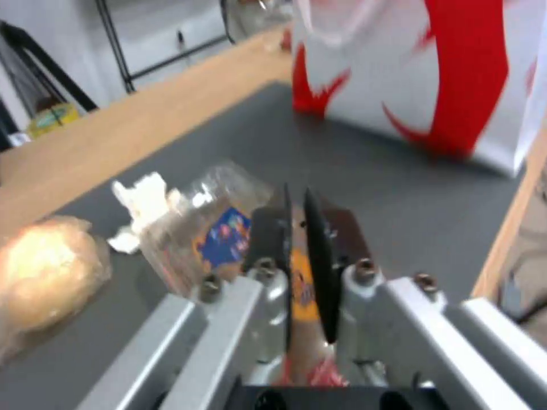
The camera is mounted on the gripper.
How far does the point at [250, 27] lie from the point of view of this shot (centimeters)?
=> 211.0 cm
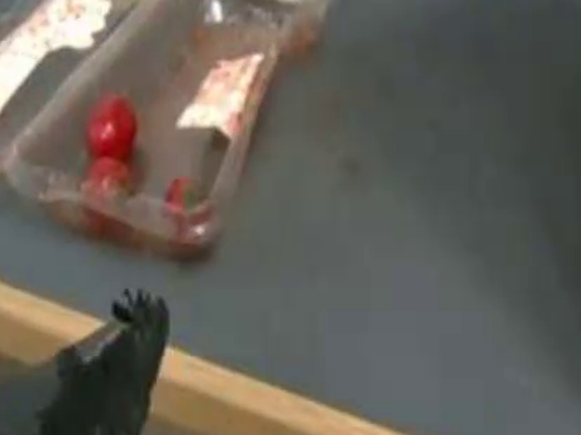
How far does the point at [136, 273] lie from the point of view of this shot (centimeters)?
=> 33.2 cm
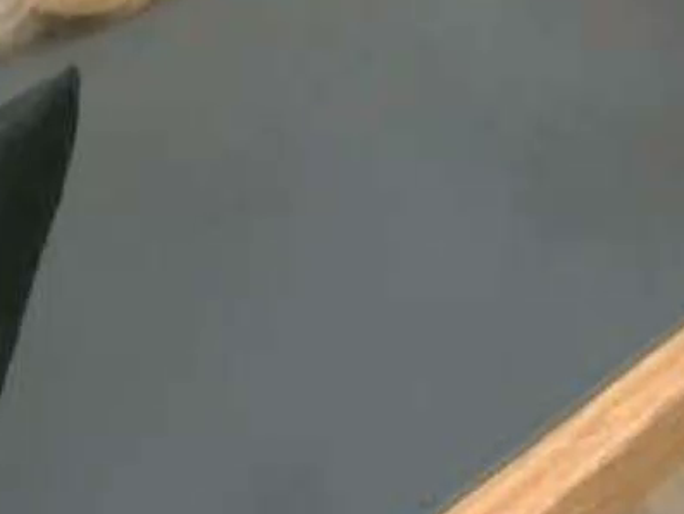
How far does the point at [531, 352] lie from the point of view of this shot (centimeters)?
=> 21.9 cm
